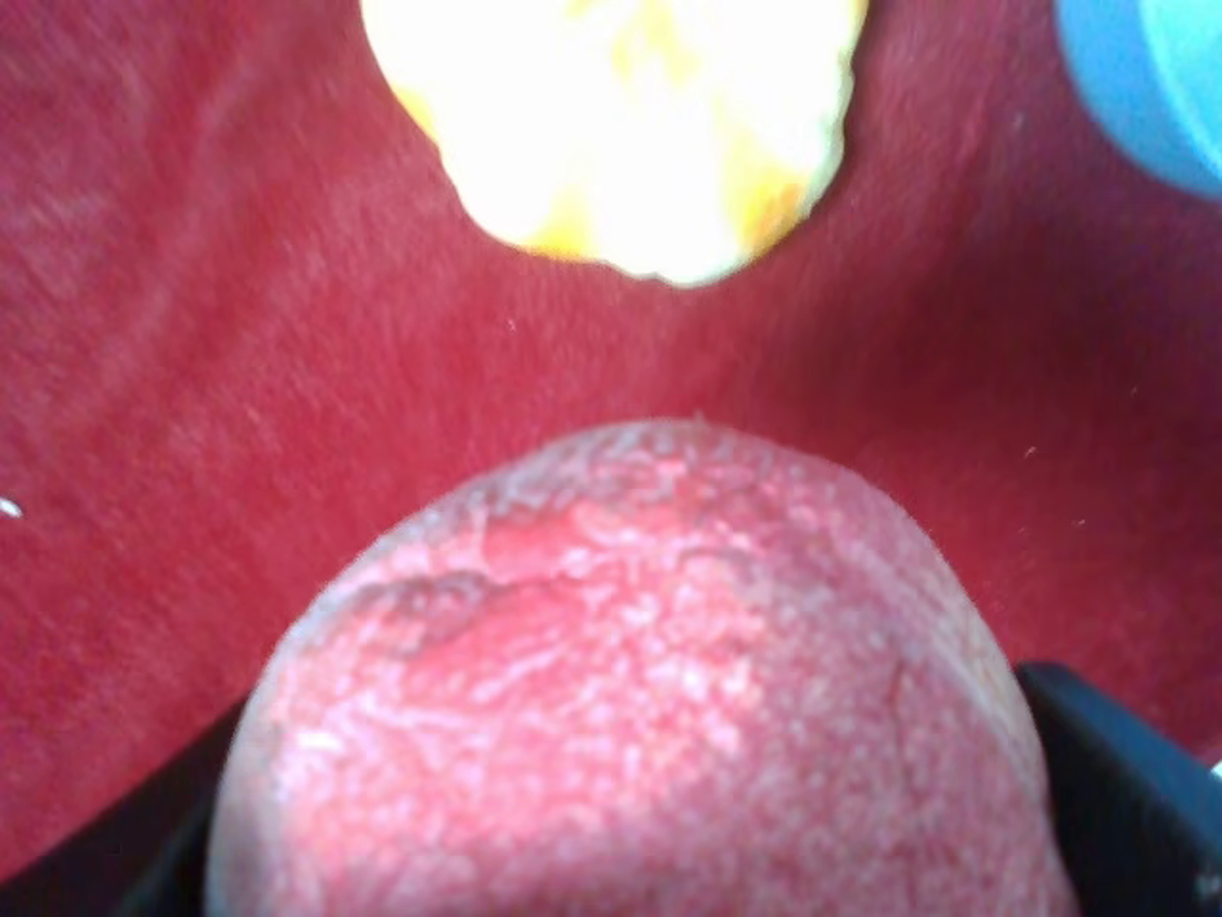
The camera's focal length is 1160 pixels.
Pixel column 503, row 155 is 3.6 cm above the table.
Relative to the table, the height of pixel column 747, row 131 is 4.6 cm.
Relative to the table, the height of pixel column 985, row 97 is 0.0 cm.
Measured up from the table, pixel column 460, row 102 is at 3.2 cm.
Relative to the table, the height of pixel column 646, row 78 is 4.4 cm.
